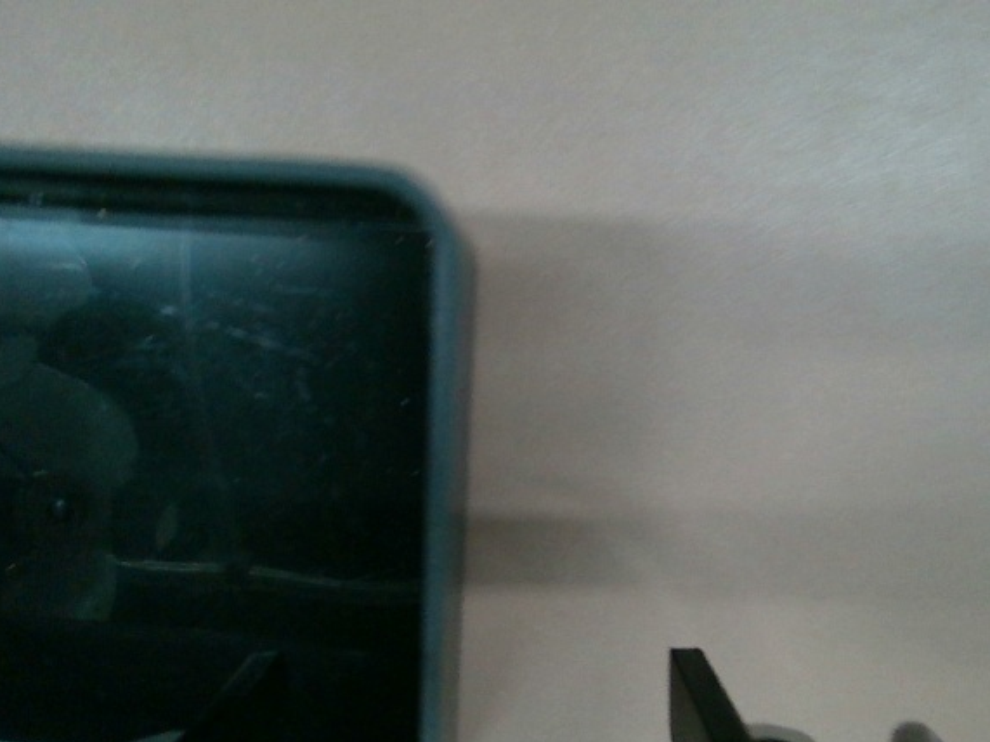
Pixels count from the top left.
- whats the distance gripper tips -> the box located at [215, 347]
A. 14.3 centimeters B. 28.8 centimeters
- A.
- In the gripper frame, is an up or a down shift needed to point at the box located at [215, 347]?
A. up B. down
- A.
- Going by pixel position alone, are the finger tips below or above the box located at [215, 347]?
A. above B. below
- B.
